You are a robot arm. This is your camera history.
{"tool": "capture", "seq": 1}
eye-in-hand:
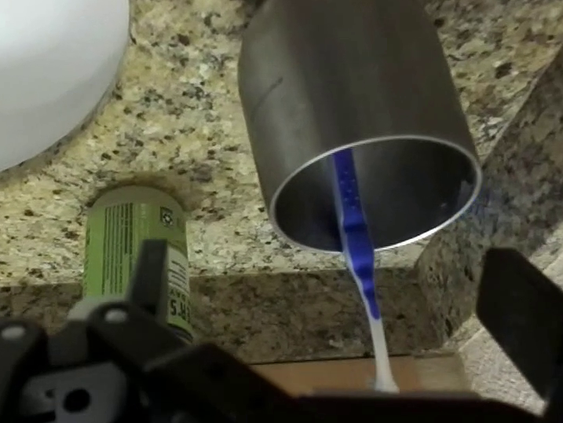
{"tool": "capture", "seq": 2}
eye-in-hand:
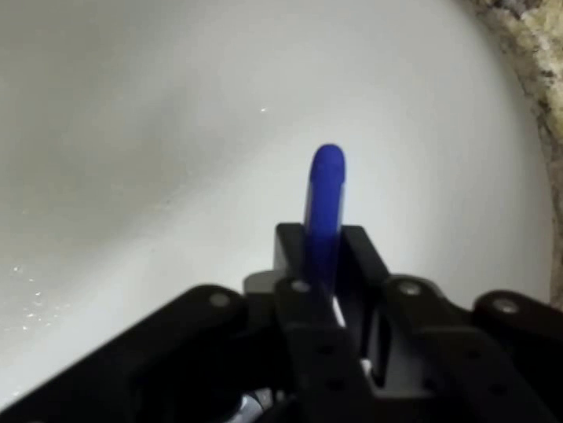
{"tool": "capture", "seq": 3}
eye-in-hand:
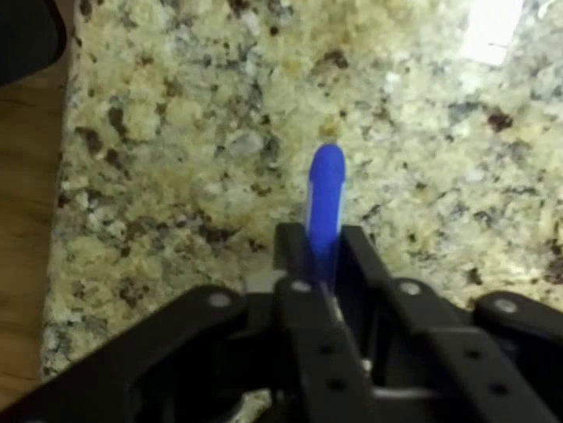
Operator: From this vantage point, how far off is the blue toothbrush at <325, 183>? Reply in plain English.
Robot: The estimated depth of the blue toothbrush at <325, 183> from the camera is 154 mm.
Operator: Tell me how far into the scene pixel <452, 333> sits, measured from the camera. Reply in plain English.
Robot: The camera is separated from pixel <452, 333> by 108 mm.
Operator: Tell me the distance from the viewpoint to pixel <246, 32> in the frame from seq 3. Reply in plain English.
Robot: The depth of pixel <246, 32> in the frame from seq 3 is 185 mm.
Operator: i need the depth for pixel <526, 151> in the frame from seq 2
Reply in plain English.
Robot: The camera is separated from pixel <526, 151> in the frame from seq 2 by 270 mm.
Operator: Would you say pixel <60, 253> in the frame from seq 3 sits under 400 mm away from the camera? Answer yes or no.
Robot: yes
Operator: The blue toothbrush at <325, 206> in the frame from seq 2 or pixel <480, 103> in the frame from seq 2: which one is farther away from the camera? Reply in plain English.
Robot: Of the blue toothbrush at <325, 206> in the frame from seq 2 and pixel <480, 103> in the frame from seq 2, the camera is farther from pixel <480, 103> in the frame from seq 2.
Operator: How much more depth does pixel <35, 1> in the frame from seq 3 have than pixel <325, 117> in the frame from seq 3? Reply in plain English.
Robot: The difference in camera distance, pixel <35, 1> in the frame from seq 3 minus pixel <325, 117> in the frame from seq 3, is 102 mm.
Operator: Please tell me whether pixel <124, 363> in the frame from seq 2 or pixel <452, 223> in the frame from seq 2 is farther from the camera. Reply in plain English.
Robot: Ranking pixel <124, 363> in the frame from seq 2 and pixel <452, 223> in the frame from seq 2 by depth, the farther comes out as pixel <452, 223> in the frame from seq 2.
